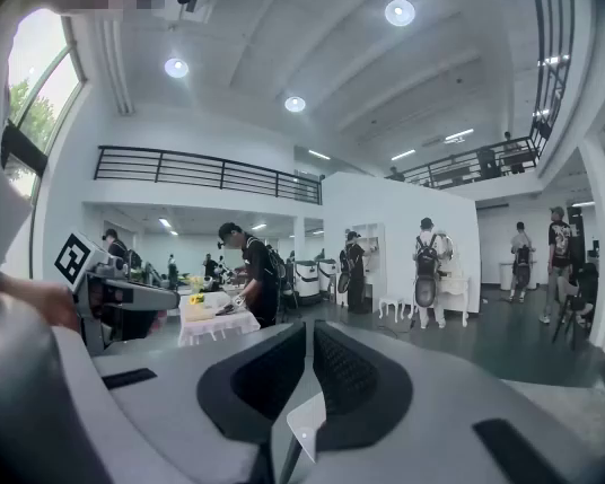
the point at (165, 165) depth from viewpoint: 122in
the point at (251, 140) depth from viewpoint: 171in
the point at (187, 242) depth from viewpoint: 246in
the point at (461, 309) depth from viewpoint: 91in
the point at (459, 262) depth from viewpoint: 93in
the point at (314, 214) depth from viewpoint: 197in
